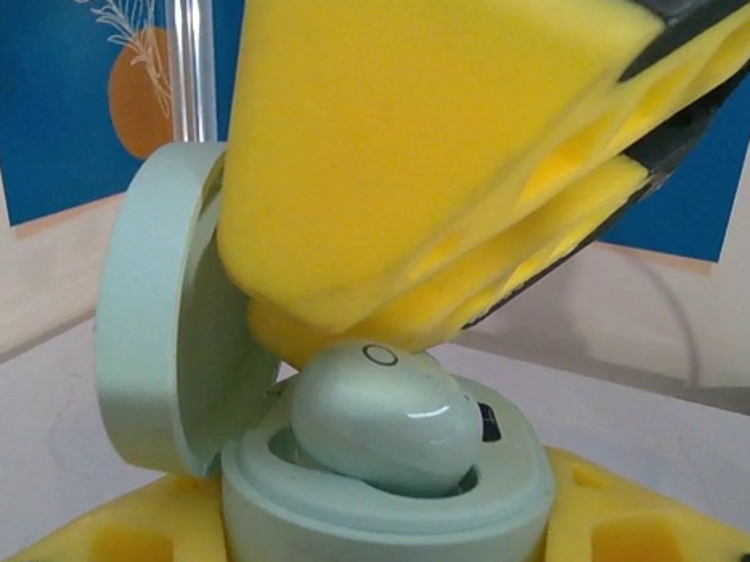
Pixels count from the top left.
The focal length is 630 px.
The pale earbud lies at roughly 6.4 cm from the camera.
To fit around the pale earbud, the fingers should spread 2.1 cm.
Measured from the camera, the charging case seen at (341,559) is 5.8 cm away.
In the real scene, the charging case seen at (341,559) and the pale earbud seen at (384,418) are separated by 1.4 cm, point to point.
